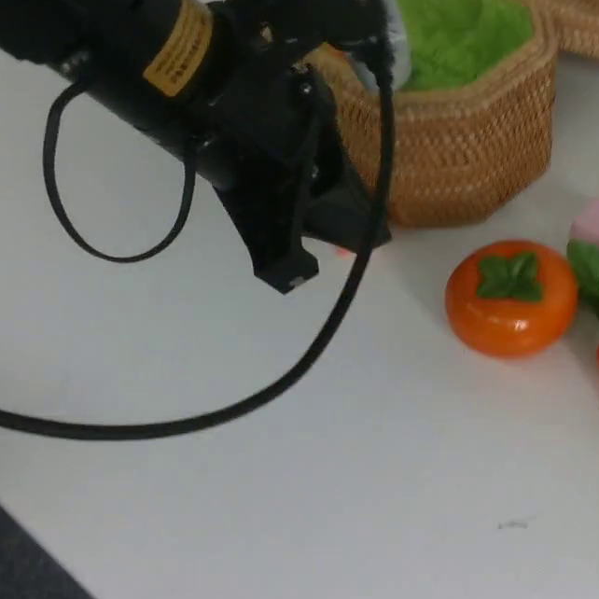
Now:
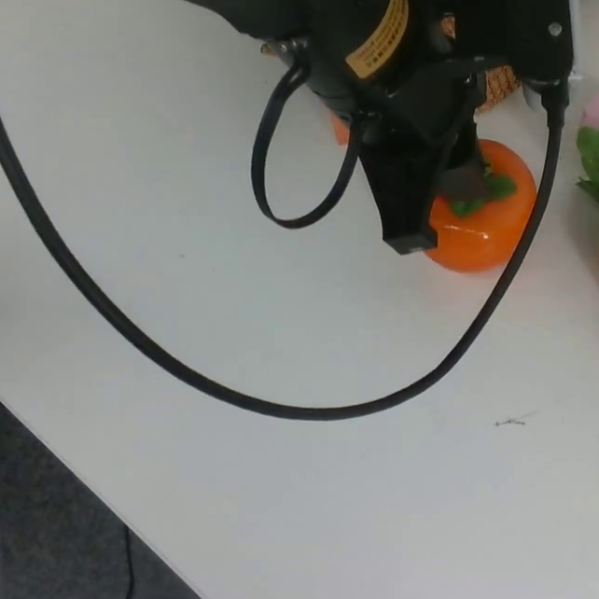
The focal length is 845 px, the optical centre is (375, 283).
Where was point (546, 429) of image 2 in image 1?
[548, 534]
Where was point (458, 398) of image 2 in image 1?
[460, 503]
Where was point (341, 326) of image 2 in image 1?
[343, 431]
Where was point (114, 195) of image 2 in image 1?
[122, 306]
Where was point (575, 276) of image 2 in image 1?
[572, 381]
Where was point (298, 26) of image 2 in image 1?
moved
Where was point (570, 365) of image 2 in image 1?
[570, 469]
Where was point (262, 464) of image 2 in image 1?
[264, 572]
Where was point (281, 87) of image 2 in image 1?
moved
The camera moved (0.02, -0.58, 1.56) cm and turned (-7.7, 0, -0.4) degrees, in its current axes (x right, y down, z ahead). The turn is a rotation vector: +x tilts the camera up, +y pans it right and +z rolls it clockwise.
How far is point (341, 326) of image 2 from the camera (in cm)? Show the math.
Same point in image 1: (343, 431)
Lens distortion: small
With the camera's turn undone = (343, 431) rotated by (7.7, 0, 0.4) degrees = (343, 316)
Disparity in y = 316 - 326 = -10 px
Pixels from centre = 316 - 283 = 33 px
Depth = (focal length · move down - pixels from centre · move ahead) / disparity = (845 · (-0.58) - 33 · 1.56) / (-10) = (-490.1 - 51.48) / (-10) = -541.58 / (-10) = 54.2 cm
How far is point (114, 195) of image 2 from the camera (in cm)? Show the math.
Same point in image 1: (122, 306)
Lens distortion: small
With the camera's turn undone = (122, 306) rotated by (7.7, 0, 0.4) degrees = (121, 190)
Disparity in x = 121 - 114 = 7 px, too small to triangulate
Depth ≈ 63.1 cm
